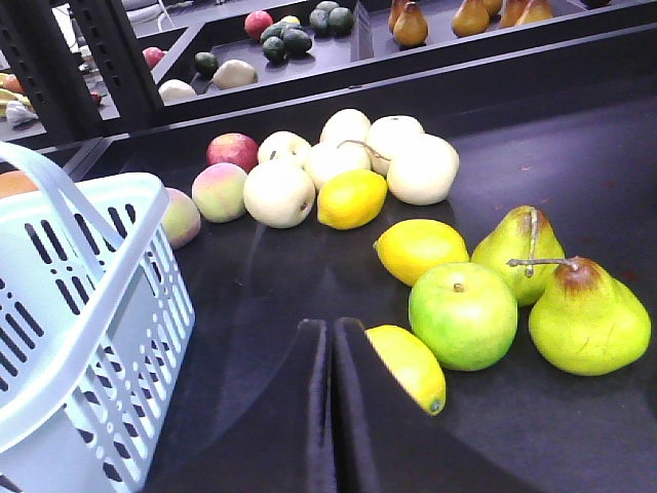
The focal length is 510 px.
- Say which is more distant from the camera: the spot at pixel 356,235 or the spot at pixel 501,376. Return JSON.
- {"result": "spot at pixel 356,235"}
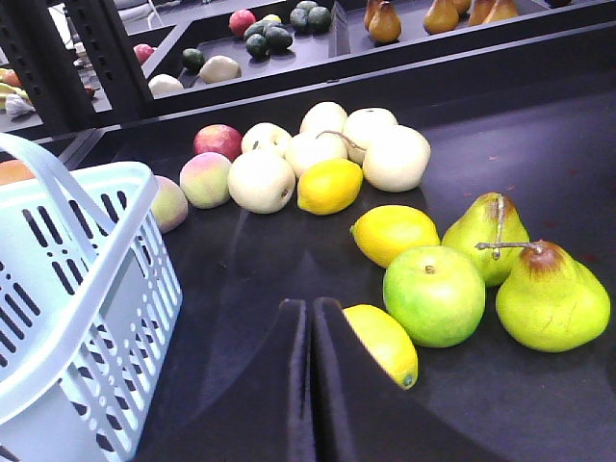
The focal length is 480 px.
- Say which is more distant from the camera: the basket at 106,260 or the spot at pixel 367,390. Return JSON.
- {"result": "basket at 106,260"}
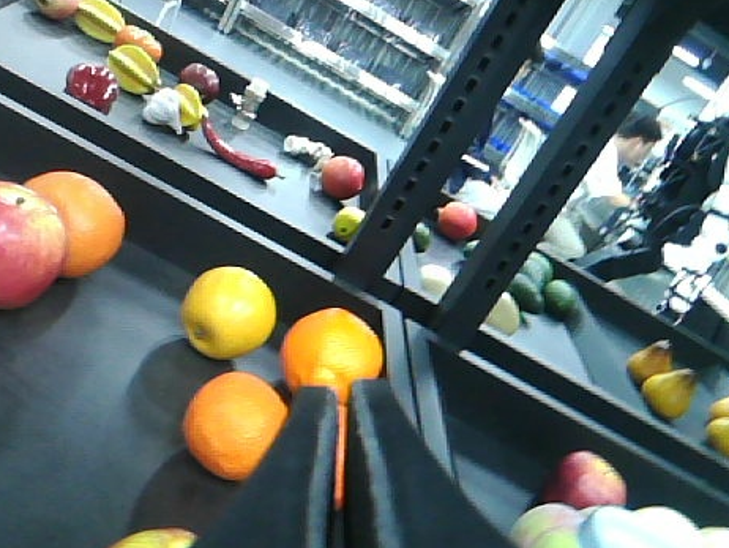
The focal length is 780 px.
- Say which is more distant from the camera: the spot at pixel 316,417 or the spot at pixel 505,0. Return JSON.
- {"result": "spot at pixel 505,0"}
